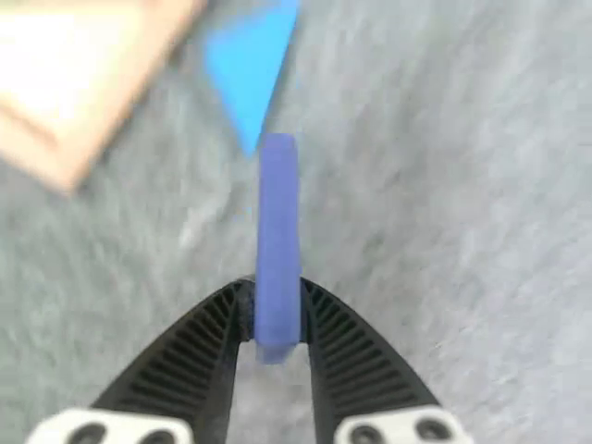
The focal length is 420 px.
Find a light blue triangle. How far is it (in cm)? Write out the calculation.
Location: (247, 63)
Opposite edges: (204, 55), (277, 78)
Apparent size = sqrt((277 - 204)**2 + (78 - 55)**2) = 77 px
True size ~ 2.5 cm
Depth = focal length * true size / apparent size = 420 * 2.5 / 77 = 13.6 cm
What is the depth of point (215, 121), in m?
0.149
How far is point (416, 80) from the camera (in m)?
0.170
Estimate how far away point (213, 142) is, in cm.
15.2
